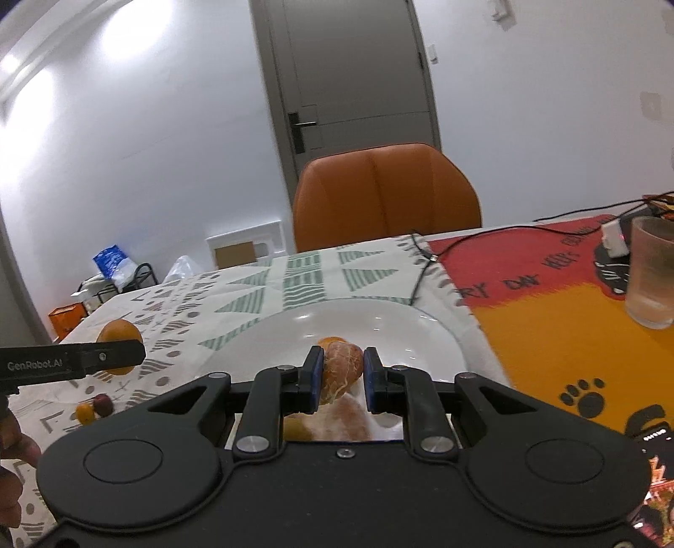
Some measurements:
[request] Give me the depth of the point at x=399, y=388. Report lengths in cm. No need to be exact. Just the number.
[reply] 9
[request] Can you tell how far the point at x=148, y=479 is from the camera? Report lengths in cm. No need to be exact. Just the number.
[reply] 4
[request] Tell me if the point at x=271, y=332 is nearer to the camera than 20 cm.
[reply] no
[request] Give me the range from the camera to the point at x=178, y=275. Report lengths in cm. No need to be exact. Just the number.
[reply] 159
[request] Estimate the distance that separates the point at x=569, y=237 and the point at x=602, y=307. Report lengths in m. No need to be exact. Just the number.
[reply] 0.23
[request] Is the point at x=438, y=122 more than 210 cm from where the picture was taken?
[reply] no
